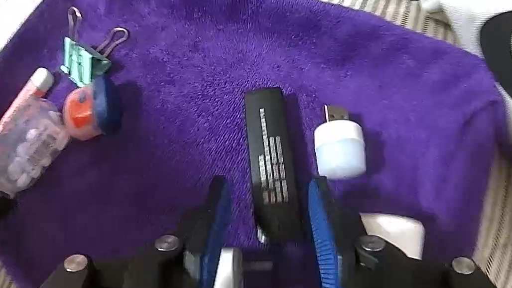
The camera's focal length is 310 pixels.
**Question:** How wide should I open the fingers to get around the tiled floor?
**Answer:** No tiled floor in view, so I can't say.

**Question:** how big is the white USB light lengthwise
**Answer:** Approx. 3.6 cm.

